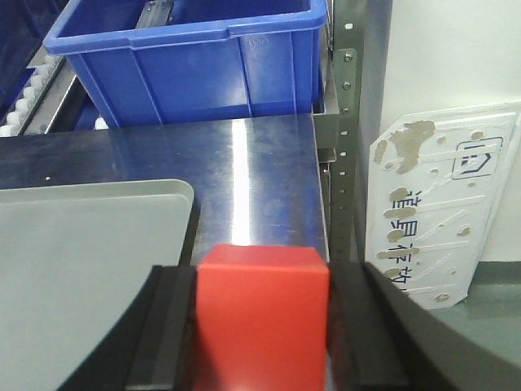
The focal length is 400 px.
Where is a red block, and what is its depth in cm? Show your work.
Location: (261, 307)
Opposite edges: (197, 317), (326, 320)
Size in pixels = √((326 - 197)² + (320 - 317)²) = 129 px
Physical size ≈ 3.2 cm
Depth = focal length · physical size / size in pixels = 400 · 3.2 / 129 = 9.9 cm
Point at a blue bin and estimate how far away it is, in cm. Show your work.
Location: (232, 59)
Opposite edges: (71, 63), (318, 63)
Size in pixels = 318 - 71 = 247 px
Physical size ≈ 31.4 cm
Depth = focal length · physical size / size in pixels = 400 · 31.4 / 247 = 50.9 cm
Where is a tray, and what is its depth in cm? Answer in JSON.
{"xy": [80, 244], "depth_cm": 42.6}
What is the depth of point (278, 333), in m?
0.10
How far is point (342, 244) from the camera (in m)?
0.96
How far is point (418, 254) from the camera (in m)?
1.06
